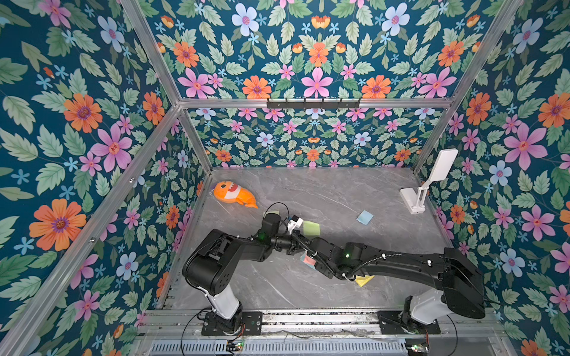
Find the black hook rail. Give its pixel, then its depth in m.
(286, 105), 0.940 m
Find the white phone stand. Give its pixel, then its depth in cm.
(418, 206), 102.8 cm
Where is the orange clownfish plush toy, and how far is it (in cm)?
(229, 192), 101.7 cm
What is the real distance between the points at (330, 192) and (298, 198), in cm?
17.4
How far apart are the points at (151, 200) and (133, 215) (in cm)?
10.5
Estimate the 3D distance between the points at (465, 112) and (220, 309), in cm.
114.5
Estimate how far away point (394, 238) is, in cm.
96.2
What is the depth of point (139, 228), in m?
0.762
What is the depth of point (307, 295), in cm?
81.7
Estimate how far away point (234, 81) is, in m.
0.886
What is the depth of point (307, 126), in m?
1.067
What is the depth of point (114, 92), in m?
0.658
